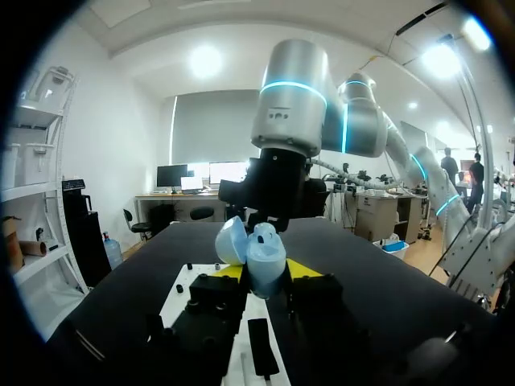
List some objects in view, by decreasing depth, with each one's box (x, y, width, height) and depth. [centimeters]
computer monitor: [209, 162, 39, 22], 232.2 cm
computer monitor: [157, 164, 30, 23], 226.6 cm
computer monitor: [181, 176, 22, 15], 215.8 cm
black office chair: [190, 206, 24, 14], 177.2 cm
black office chair: [123, 209, 28, 31], 150.5 cm
grey cabinet: [355, 195, 42, 46], 146.7 cm

